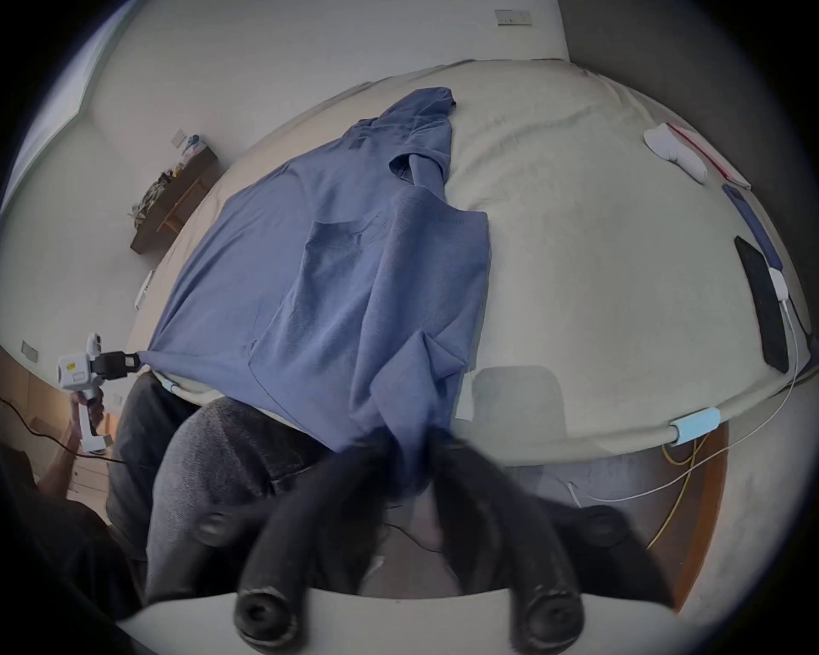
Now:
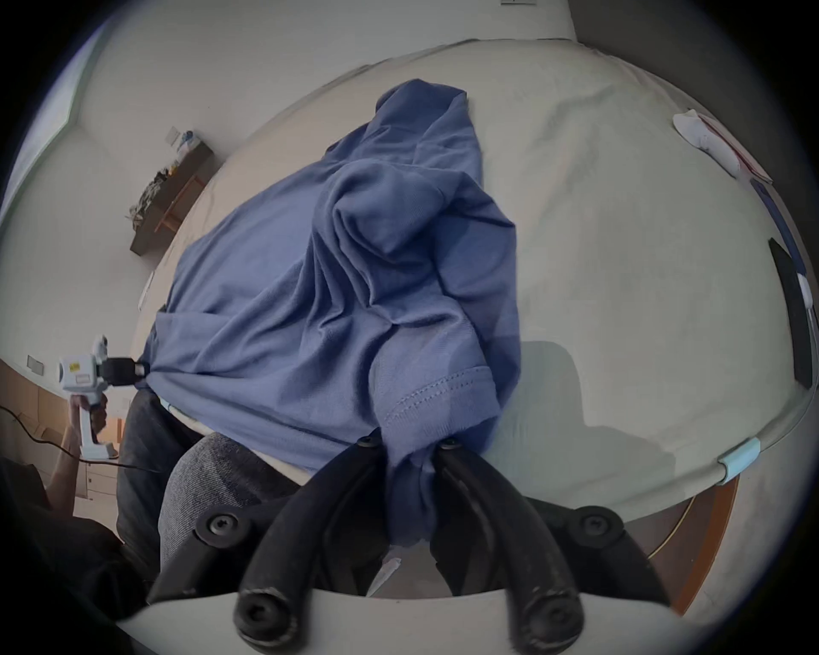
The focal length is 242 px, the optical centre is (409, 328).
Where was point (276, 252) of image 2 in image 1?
[293, 251]
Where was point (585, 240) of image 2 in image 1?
[551, 243]
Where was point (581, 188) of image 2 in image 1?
[552, 202]
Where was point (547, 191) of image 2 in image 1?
[523, 205]
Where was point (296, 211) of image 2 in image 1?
[311, 217]
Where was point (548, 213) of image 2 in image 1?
[522, 222]
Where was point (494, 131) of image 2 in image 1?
[484, 154]
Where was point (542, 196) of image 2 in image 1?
[518, 209]
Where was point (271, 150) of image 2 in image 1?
[279, 159]
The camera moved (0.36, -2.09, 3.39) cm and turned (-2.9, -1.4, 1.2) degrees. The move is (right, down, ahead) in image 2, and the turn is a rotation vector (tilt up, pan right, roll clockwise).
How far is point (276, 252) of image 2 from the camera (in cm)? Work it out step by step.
In image 1: (293, 251)
Lens distortion: too large to triangulate
Estimated depth: about 19.7 cm
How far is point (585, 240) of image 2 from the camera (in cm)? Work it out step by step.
In image 1: (551, 243)
Lens distortion: too large to triangulate
Estimated depth: about 11.0 cm
